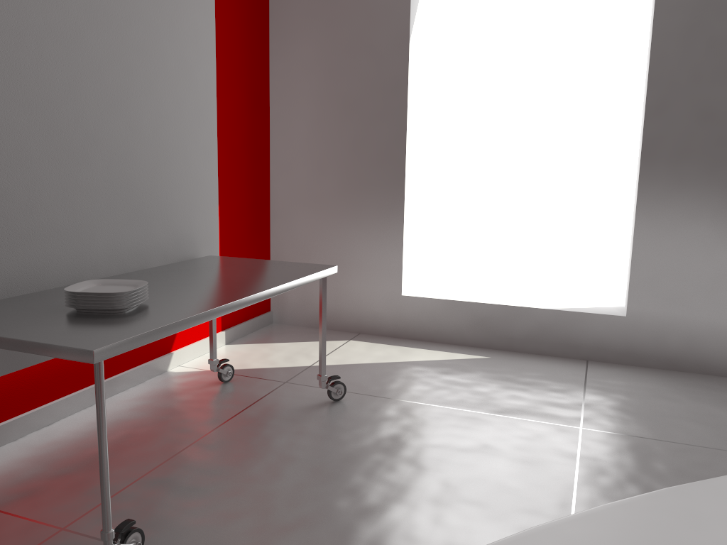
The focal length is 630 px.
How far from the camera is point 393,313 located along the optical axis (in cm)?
428

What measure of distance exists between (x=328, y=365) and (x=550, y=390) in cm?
125

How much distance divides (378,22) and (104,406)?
316 cm

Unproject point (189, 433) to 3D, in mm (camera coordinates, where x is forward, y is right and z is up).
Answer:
(2712, -751, -693)

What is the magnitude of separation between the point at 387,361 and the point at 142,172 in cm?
178

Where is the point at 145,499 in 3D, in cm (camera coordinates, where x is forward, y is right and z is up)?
(217, -75, -78)

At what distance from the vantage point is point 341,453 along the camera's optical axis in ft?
8.38

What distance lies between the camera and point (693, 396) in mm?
3289

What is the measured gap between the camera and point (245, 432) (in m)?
2.73

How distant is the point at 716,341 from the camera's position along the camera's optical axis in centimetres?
360

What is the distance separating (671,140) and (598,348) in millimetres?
1278

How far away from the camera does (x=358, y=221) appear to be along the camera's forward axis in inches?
168

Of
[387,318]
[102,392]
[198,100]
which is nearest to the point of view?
[102,392]

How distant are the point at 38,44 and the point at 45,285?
868mm

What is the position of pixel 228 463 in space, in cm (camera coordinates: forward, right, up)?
(245, -52, -74)

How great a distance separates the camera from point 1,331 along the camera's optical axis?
173cm

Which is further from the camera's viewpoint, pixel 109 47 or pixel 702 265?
pixel 702 265

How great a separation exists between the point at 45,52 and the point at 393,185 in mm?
2319

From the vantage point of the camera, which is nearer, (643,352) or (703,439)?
(703,439)

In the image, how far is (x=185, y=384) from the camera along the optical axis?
330cm

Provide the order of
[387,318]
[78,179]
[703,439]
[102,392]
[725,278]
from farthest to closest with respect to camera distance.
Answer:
[387,318], [725,278], [703,439], [78,179], [102,392]

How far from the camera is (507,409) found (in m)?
3.05

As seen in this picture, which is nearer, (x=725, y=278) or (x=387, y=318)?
(x=725, y=278)
